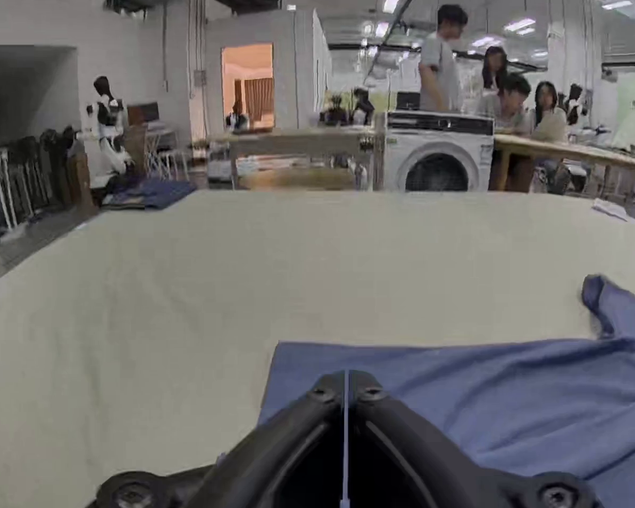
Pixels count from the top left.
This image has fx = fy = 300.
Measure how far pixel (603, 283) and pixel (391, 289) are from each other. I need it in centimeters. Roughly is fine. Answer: It's about 35 cm.
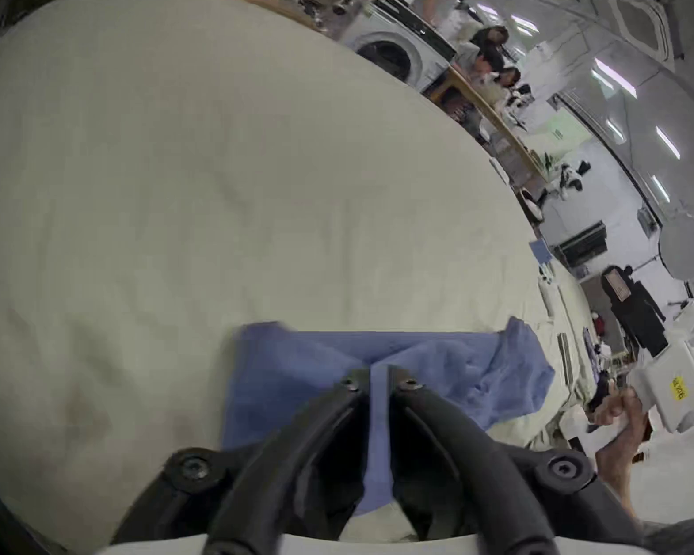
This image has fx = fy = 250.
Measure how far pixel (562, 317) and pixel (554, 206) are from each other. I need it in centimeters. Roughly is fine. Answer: It's about 456 cm.
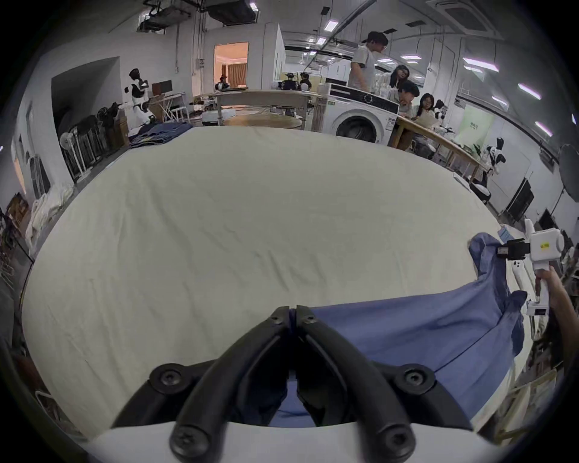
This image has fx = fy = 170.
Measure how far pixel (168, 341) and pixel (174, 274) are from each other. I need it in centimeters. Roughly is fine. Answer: It's about 9 cm.
